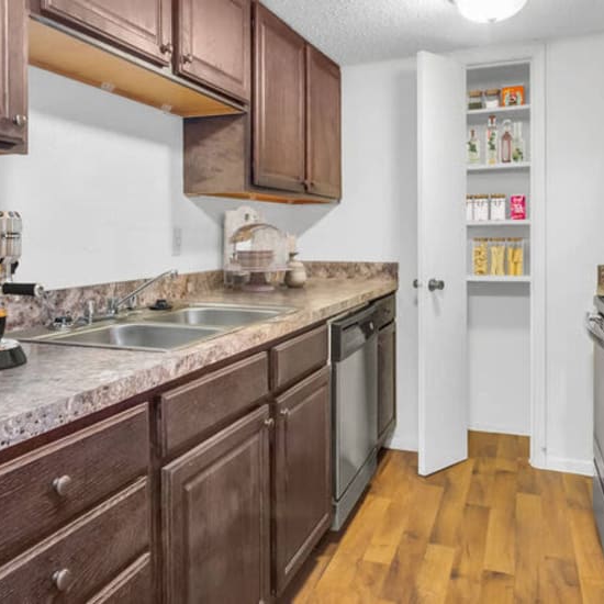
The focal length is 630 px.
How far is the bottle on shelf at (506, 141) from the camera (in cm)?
353.3
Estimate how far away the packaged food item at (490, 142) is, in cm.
356.2
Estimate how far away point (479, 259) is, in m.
3.652
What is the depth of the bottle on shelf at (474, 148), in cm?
362.3
